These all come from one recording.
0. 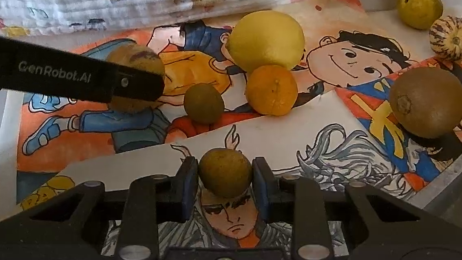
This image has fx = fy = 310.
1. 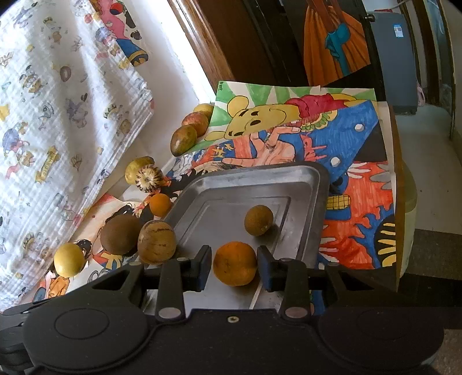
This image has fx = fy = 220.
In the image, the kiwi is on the left.
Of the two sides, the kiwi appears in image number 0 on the right.
